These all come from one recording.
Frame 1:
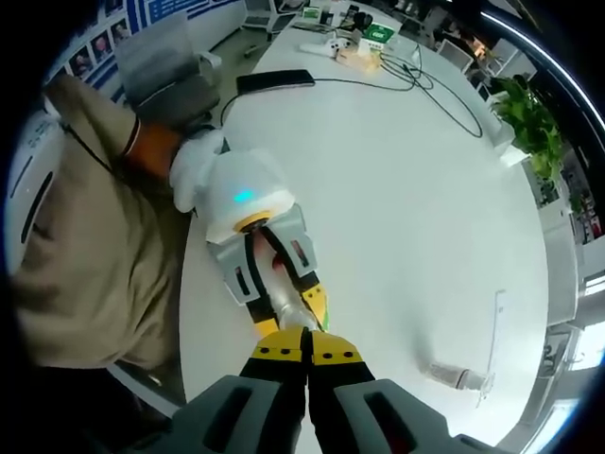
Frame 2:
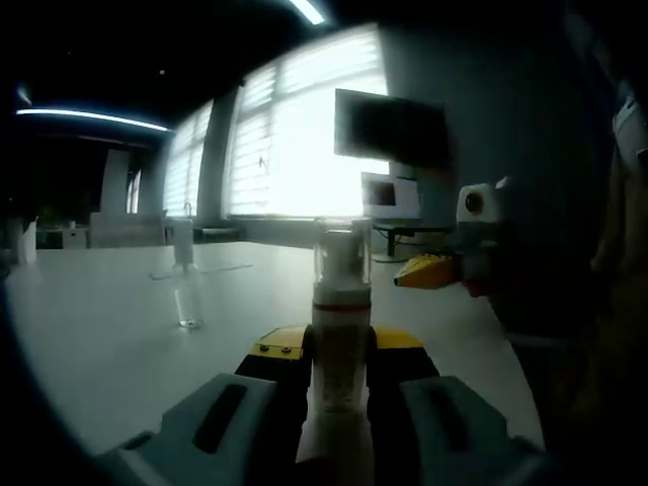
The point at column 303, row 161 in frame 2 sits 1573 mm from the camera.
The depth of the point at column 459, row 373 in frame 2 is 126 mm.
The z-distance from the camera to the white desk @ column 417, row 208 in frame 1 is 290 mm.
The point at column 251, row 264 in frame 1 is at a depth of 170 mm.
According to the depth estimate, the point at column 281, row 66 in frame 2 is 1747 mm from the camera.
